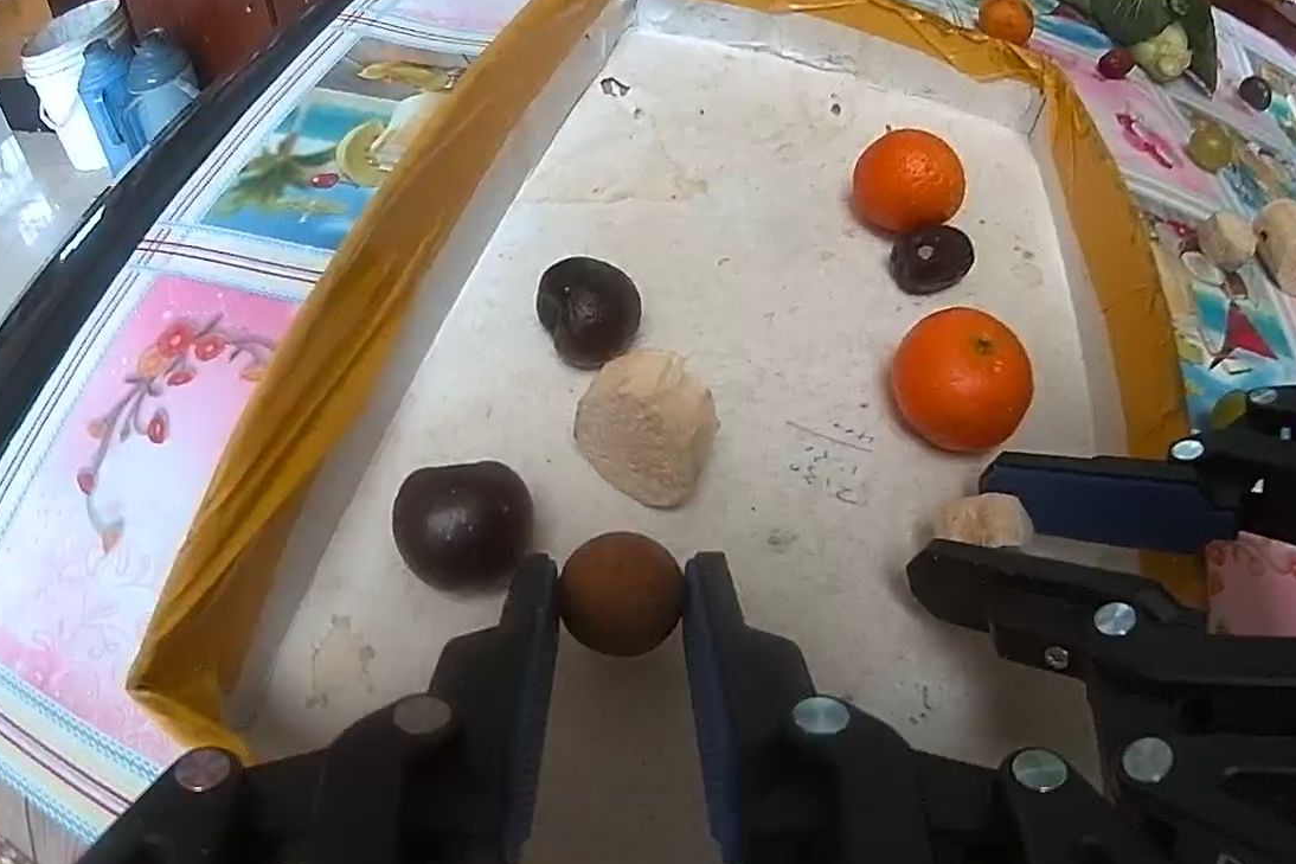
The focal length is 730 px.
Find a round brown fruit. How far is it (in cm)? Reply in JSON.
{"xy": [617, 584], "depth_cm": 11.1}
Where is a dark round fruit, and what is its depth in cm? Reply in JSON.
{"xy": [460, 520], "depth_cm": 12.9}
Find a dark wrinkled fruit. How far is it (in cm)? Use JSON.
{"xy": [934, 258], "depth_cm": 19.0}
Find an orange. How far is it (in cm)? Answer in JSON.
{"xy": [960, 370], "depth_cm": 15.0}
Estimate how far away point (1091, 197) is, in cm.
19.7
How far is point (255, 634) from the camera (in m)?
0.12
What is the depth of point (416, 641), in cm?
13.4
